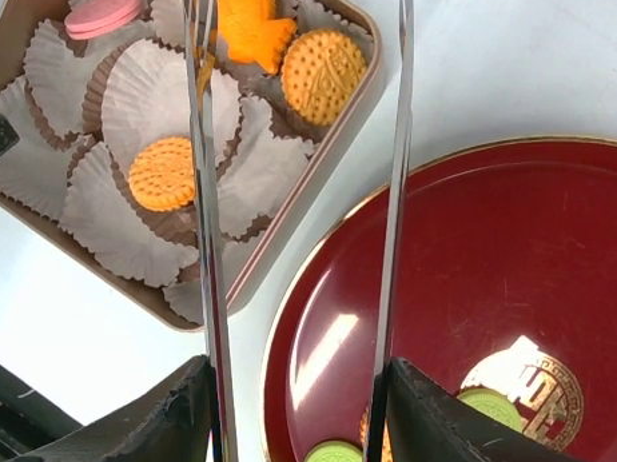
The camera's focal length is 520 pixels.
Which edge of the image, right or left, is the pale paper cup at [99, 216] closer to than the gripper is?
left
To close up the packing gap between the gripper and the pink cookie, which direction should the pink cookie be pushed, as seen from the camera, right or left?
right
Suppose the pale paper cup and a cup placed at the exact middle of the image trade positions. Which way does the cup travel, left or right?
left
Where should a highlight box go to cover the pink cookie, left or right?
left
